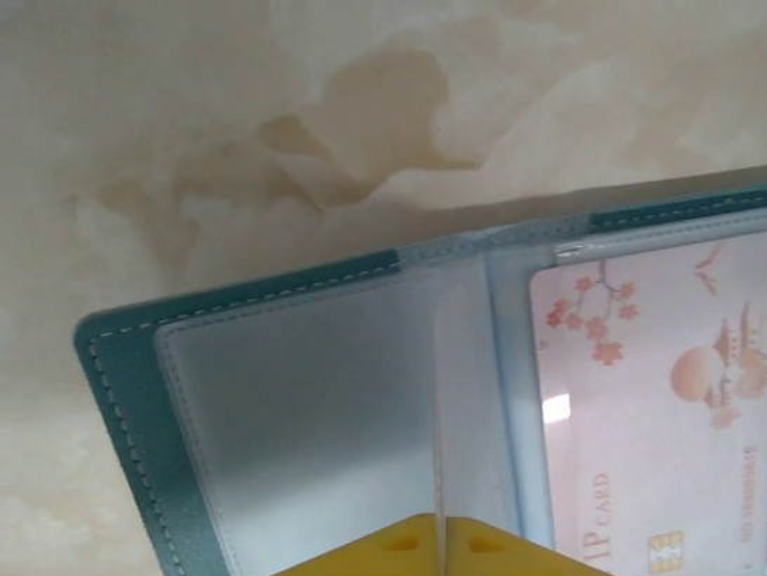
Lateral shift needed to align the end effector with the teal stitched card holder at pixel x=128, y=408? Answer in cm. 7.2 centimetres left
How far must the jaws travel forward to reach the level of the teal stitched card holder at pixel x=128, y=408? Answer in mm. Around 36 millimetres
